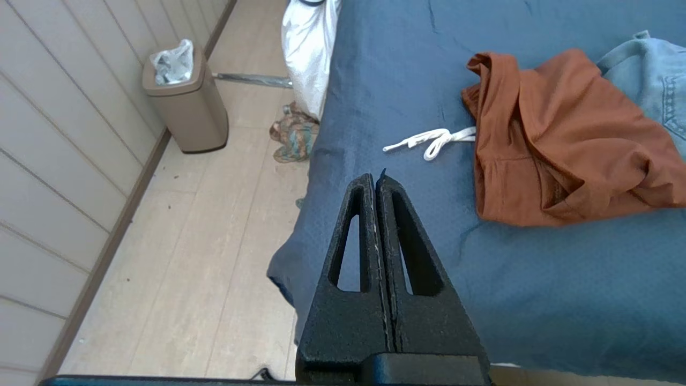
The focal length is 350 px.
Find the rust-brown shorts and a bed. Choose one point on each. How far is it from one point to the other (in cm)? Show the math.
Rust-brown shorts: pixel (568, 140), depth ~ 46.2 cm
Bed: pixel (536, 300), depth ~ 44.5 cm
Gap in the image plane ~ 21.4 cm
Depth gap = 46.2 - 44.5 = 1.7 cm
Total distance = sqrt(gap in the image plane**2 + depth gap**2) = sqrt(21.4**2 + 1.7**2) = 21.5 cm
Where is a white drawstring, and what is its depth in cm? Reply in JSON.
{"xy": [441, 136], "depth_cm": 51.7}
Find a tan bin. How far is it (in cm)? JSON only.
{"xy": [187, 102], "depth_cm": 111.2}
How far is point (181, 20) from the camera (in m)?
1.352
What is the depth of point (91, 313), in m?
1.026
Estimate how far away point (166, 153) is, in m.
1.302
